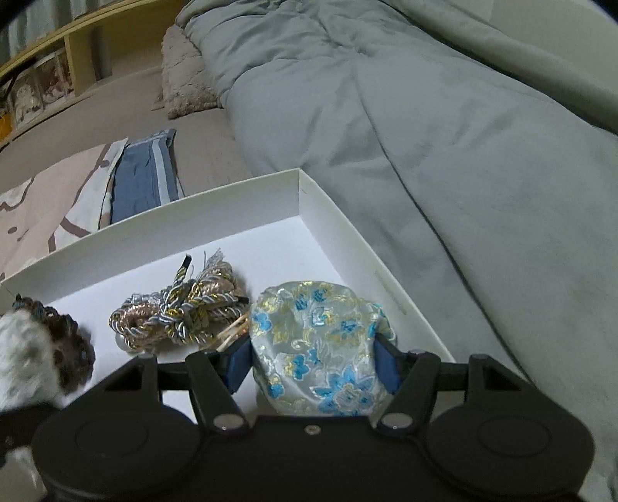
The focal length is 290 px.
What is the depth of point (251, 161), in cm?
30.2
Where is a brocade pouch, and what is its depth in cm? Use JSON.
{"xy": [317, 348], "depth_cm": 12.4}
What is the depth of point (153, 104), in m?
0.528
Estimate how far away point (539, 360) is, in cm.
10.0
